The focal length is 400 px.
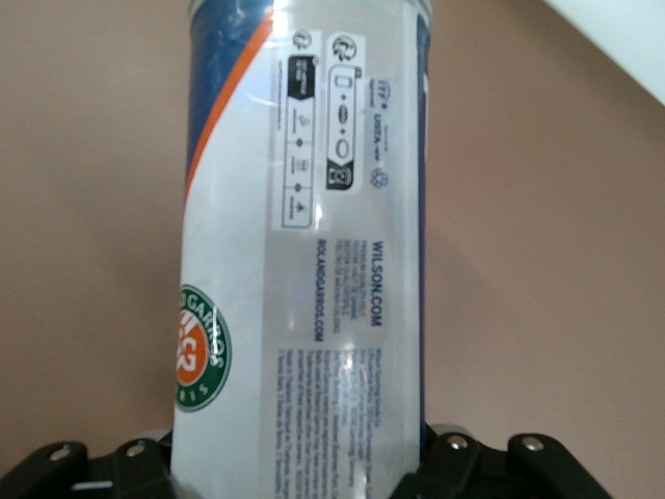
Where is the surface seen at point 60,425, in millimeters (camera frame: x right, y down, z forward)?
(-146, 93, 211)

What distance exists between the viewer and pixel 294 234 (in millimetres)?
92

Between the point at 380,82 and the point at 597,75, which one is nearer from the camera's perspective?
the point at 380,82

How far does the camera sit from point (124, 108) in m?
0.25

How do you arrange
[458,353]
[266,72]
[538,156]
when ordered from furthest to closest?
[538,156] → [458,353] → [266,72]

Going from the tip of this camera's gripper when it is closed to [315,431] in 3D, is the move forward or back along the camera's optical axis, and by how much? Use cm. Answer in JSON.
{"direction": "back", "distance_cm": 7.3}

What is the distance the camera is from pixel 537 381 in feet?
0.70

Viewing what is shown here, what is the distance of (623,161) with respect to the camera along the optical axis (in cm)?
23.7

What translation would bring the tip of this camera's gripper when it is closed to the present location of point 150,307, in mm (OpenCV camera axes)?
(-92, -28, 59)

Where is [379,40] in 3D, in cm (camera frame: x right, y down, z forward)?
(1.1, -5.1, 9.8)

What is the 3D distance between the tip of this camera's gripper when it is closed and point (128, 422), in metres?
0.11

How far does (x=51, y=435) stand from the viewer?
21.1cm

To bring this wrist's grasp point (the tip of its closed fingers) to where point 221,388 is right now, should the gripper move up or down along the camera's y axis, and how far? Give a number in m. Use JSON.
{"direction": "up", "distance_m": 0.028}

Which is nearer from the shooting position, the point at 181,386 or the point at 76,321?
the point at 181,386

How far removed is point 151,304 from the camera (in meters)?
0.22

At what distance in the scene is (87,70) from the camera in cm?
25.2

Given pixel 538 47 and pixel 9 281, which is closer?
pixel 9 281

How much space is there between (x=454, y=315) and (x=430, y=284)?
0.070 ft

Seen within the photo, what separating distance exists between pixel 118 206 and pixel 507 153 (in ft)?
0.76

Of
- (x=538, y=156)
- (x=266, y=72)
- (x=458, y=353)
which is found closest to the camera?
(x=266, y=72)

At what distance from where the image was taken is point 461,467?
9.8 centimetres

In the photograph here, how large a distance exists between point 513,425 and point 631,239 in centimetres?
12.6

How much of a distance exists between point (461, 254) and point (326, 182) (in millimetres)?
153

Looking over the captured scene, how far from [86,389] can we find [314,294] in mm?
190

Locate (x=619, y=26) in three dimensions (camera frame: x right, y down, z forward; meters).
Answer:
(0.179, -0.142, 0.251)

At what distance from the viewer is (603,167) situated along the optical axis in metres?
0.24

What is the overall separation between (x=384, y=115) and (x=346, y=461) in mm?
81
